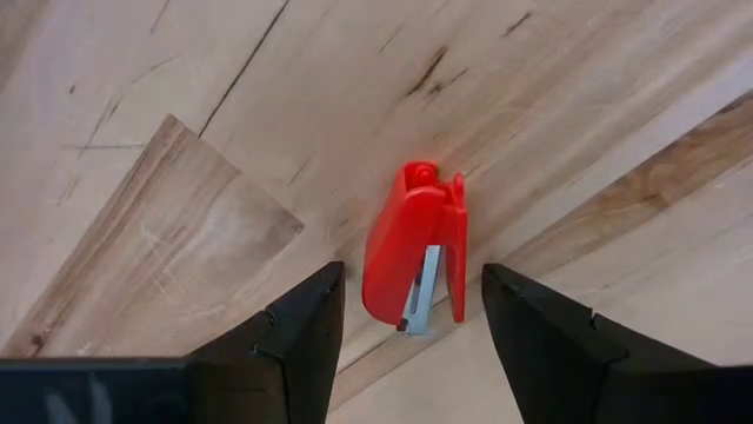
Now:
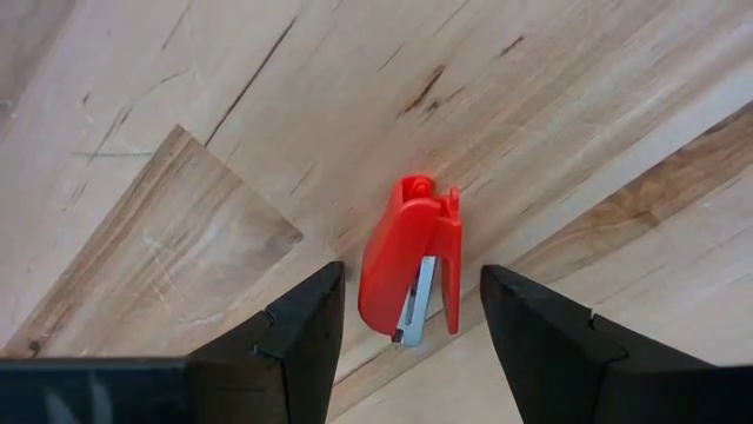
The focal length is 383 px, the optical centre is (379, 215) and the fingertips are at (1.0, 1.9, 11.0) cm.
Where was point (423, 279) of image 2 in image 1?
[428, 269]
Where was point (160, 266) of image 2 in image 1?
[159, 259]
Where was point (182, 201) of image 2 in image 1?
[179, 194]
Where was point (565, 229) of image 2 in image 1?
[572, 213]
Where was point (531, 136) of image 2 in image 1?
[538, 118]
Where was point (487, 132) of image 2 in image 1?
[493, 115]
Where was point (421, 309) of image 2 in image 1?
[426, 298]
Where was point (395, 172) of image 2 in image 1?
[398, 158]
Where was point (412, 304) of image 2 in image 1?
[417, 293]
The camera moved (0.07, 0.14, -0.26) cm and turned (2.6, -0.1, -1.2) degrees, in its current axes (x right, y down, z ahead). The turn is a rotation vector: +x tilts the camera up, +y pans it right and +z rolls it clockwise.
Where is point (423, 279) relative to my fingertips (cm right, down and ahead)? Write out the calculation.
In image 1: (428, 269)
Lens distortion: small
With the camera's turn undone = (428, 269) rotated by (-2.6, 0.1, 1.2) degrees = (428, 288)
Disparity in y = 288 - 279 = 9 px, too small to triangulate
Depth by eye ≈ 9.3 cm
Right of the camera = (x - centre x) * depth / focal length = (423 - 379) * 9.3 / 383 = 1.1 cm
Down from the camera = (y - centre y) * depth / focal length = (279 - 215) * 9.3 / 383 = 1.6 cm
Offset = (right, down, depth) - fingertips = (1.1, 1.6, 9.3) - (1.0, 1.9, 11.0) = (0.1, -0.3, -1.7) cm
Is that point where the fingertips would close? yes
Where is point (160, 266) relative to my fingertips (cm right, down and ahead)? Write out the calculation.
In image 1: (159, 259)
Lens distortion: small
With the camera's turn undone = (159, 259) rotated by (-2.6, 0.1, 1.2) degrees = (158, 272)
Disparity in y = 272 - 266 = 6 px, too small to triangulate
Depth by eye ≈ 11.3 cm
Right of the camera = (x - centre x) * depth / focal length = (160 - 379) * 11.3 / 383 = -6.5 cm
Down from the camera = (y - centre y) * depth / focal length = (266 - 215) * 11.3 / 383 = 1.5 cm
Offset = (right, down, depth) - fingertips = (-6.5, 1.5, 11.3) - (1.0, 1.9, 11.0) = (-7.5, -0.4, 0.3) cm
Is that point where the fingertips would close? no
